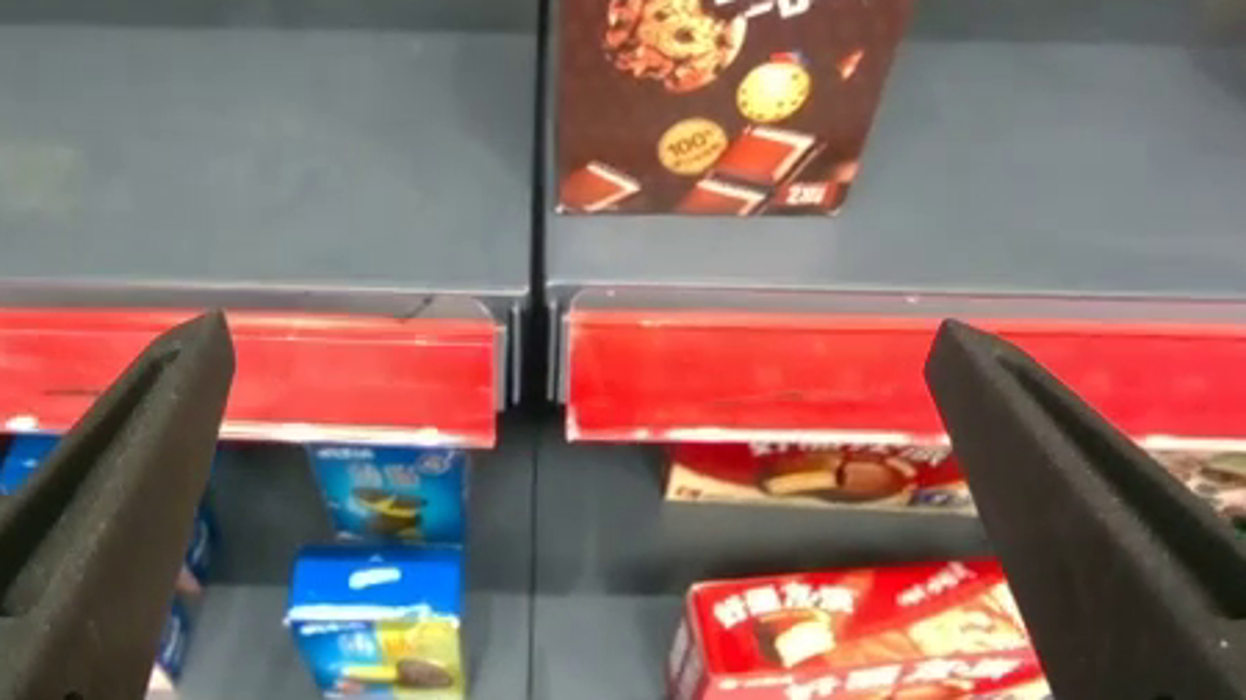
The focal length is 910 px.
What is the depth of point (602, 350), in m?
0.287
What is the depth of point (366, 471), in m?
0.619
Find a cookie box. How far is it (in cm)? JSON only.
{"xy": [394, 485], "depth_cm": 63.1}
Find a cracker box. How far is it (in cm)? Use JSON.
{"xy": [879, 646], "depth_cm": 53.6}
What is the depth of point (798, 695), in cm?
55.5
